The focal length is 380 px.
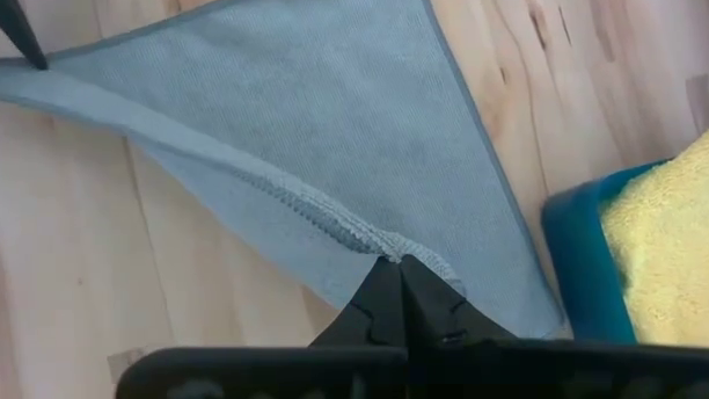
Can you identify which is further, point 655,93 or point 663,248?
point 655,93

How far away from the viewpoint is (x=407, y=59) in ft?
0.87

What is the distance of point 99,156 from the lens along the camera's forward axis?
0.811 ft

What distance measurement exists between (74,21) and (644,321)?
0.40 meters

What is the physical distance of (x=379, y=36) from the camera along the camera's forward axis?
266 millimetres

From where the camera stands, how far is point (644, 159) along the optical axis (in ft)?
0.89

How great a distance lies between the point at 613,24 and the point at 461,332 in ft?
1.04

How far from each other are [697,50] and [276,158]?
322 mm

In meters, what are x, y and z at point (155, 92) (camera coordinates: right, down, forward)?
(-0.134, -0.072, 0.253)

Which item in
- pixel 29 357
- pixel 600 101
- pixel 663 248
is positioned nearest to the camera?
pixel 663 248

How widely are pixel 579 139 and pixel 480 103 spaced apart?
7.7cm

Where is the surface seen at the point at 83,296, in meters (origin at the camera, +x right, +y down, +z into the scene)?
(-0.175, 0.063, 0.240)

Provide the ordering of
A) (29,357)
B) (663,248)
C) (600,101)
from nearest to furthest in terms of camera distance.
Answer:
(663,248)
(29,357)
(600,101)

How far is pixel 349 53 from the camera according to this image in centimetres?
26.4

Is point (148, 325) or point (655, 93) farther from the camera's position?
point (655, 93)

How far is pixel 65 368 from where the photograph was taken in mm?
236

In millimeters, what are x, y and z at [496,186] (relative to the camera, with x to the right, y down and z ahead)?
(99, -9, 264)

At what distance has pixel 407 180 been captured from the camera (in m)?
0.26

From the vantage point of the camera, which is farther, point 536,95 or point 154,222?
point 536,95

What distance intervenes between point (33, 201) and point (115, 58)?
10.8cm

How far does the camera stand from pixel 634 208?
0.20 metres

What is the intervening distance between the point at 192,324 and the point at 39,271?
0.339 ft

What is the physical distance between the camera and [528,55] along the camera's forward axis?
27.2cm
